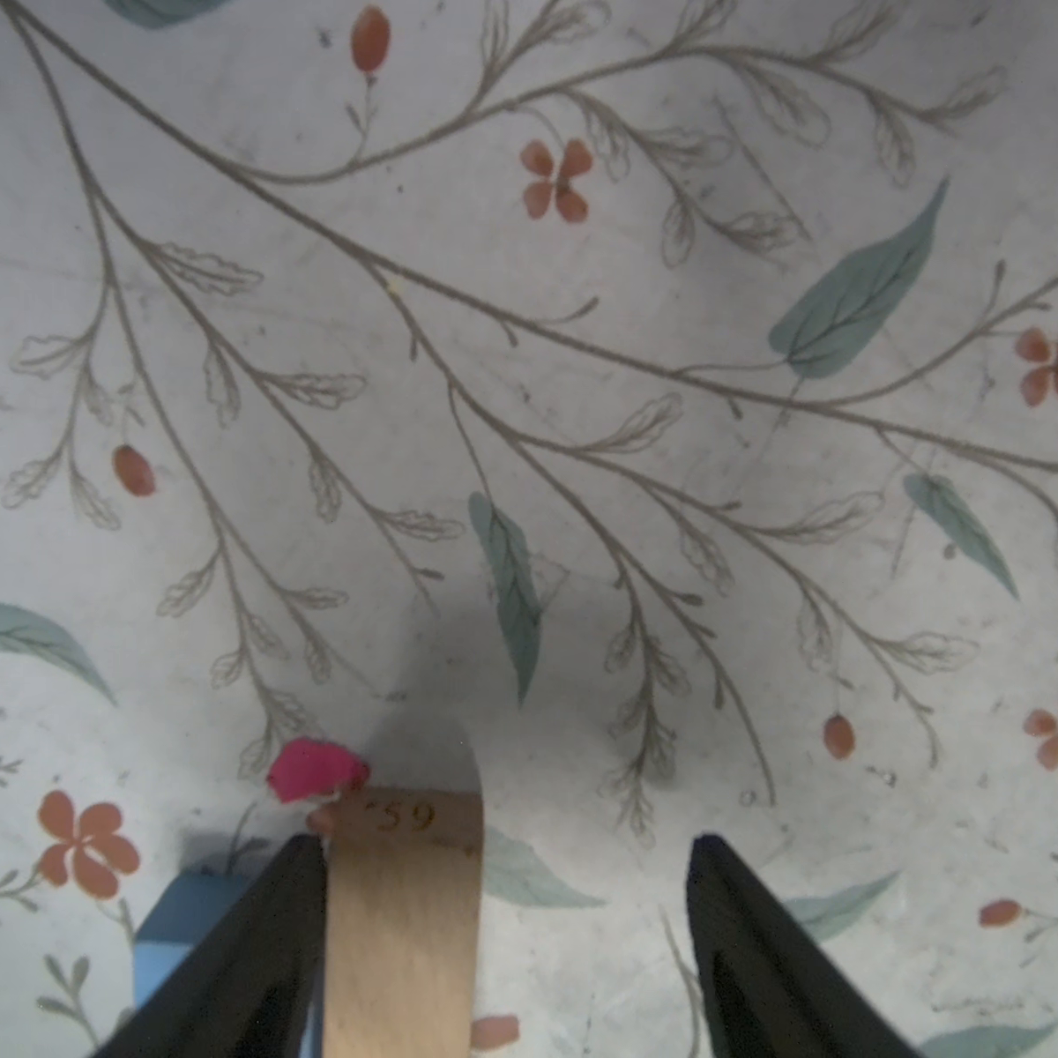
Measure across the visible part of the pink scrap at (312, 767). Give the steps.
Actual span ~ 1.7 cm
Edges: (267, 774), (363, 760)
Span in the image = sqrt((363 - 267)**2 + (774 - 760)**2) = 97 px
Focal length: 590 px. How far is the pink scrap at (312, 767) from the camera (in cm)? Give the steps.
Depth = focal length * actual span / span in the image = 590 * 1.7 / 97 = 10.3 cm
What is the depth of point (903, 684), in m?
0.106
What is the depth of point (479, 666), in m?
0.103
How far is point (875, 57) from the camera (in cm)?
9.0
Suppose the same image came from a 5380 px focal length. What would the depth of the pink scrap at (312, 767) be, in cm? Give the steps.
Depth = focal length * actual span / span in the image = 5380 * 1.7 / 97 = 94.3 cm
